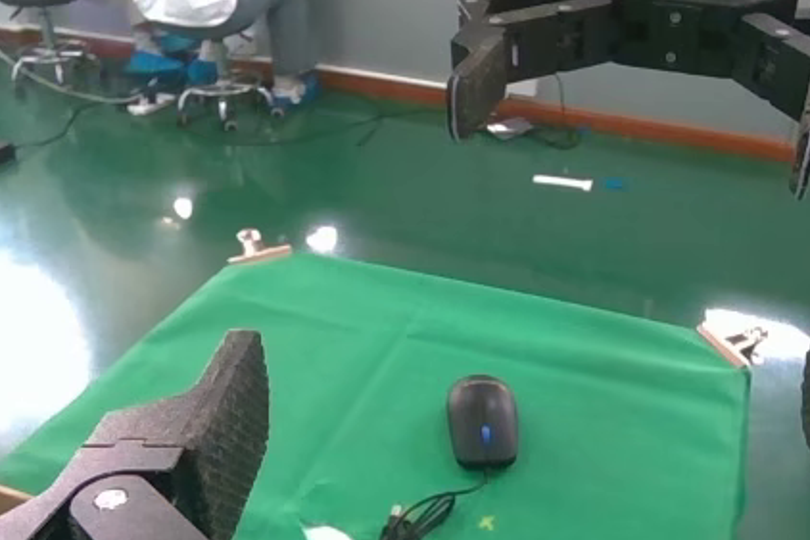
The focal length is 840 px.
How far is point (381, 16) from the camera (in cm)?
307.6
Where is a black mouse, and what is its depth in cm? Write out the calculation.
Pixel: (480, 406)
Edge pixels: (482, 375), (482, 467)
Apparent size = 467 - 375 = 92 px
Actual size: about 8.0 cm
Depth = focal length * actual size / apparent size = 840 * 8.0 / 92 = 73.0 cm
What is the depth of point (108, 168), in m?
2.713
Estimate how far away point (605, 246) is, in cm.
237.9
